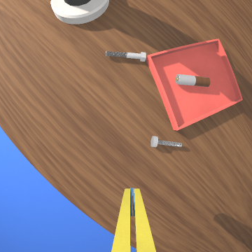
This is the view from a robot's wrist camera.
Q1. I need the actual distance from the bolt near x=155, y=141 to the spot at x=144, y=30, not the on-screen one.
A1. Straight line: 162 millimetres.

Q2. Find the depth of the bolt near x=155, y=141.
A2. Looks like 211 millimetres.

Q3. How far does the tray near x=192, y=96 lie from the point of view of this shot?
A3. Maybe 226 millimetres.

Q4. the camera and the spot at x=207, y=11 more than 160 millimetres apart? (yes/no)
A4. Yes.

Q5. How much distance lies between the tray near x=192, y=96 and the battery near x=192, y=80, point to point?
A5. Around 25 millimetres.

